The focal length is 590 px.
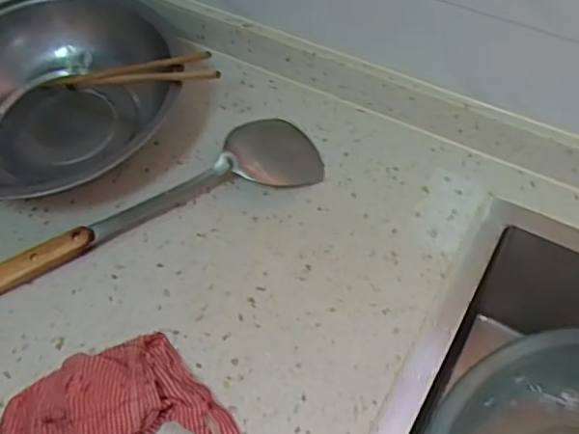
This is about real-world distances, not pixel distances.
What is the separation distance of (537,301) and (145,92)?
53.2 cm

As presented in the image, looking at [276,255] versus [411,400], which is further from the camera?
[276,255]

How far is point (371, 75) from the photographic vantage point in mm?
614

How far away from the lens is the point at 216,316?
533mm

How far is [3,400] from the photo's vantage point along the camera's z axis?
0.49 meters

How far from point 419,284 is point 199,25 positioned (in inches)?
15.07

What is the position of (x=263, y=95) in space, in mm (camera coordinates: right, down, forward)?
(-29, -138, 672)

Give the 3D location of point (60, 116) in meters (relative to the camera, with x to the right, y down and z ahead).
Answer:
(-0.256, -0.113, 0.657)

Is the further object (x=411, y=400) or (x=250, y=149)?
(x=250, y=149)

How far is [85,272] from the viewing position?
0.56m

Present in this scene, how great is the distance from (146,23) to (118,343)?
13.56 inches

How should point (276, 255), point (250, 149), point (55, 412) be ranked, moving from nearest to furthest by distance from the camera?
point (55, 412) < point (276, 255) < point (250, 149)

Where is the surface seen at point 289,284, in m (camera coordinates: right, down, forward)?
(0.000, 0.062, 0.544)

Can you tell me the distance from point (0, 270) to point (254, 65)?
1.147ft

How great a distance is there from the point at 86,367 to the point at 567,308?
563 mm

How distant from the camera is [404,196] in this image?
588 mm

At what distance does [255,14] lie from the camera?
25.32 inches

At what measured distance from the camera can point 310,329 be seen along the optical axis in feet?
1.72

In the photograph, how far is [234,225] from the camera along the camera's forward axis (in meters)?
0.58

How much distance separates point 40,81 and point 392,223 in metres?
0.45

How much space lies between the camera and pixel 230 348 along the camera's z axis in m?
0.51

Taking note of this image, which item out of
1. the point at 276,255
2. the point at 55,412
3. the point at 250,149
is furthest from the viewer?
the point at 250,149

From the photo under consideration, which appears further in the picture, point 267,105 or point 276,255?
point 267,105
